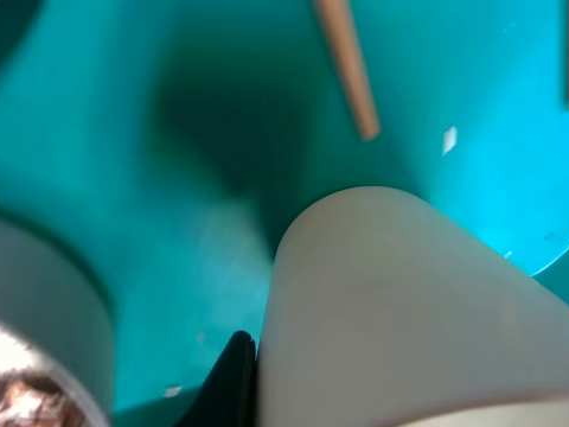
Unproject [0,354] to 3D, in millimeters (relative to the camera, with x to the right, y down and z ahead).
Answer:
(-92, 46, 118)

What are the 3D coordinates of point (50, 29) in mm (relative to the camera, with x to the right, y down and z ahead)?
(-60, -47, 95)

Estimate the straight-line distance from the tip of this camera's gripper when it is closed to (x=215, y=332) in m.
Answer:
0.057

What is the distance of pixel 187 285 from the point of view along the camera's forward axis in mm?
136

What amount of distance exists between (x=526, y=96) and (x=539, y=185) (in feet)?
0.104

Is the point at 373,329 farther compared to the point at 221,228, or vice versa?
the point at 221,228

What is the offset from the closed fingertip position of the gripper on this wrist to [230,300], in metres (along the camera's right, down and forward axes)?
(-0.013, -0.002, 0.046)

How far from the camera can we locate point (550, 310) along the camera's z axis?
0.065m

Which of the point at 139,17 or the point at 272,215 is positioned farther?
the point at 272,215

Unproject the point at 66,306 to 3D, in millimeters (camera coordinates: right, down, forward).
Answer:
(-63, 27, 107)

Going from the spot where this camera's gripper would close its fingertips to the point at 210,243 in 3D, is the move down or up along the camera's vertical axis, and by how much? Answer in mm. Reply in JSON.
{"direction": "up", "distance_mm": 24}

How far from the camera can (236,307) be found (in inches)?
5.60

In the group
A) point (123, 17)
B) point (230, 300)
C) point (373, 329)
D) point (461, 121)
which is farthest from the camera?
point (230, 300)

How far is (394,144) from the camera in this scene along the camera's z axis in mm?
119

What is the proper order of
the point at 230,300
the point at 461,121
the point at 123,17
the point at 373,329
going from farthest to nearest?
the point at 230,300 > the point at 461,121 > the point at 123,17 > the point at 373,329

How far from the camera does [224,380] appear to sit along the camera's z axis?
68 mm

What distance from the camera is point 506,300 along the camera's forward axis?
0.066 m

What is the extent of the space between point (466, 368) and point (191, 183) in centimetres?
8.9

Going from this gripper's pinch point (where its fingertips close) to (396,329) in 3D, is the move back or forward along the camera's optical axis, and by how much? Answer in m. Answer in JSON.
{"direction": "back", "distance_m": 0.032}

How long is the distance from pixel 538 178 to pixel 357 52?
75 mm

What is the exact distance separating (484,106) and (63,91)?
0.395ft

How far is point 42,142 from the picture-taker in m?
0.107

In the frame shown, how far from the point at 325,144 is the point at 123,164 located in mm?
61

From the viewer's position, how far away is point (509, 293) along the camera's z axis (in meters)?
0.069

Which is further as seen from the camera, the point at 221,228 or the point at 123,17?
the point at 221,228

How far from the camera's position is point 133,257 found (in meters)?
0.128

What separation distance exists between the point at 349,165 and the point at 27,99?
9.4 cm
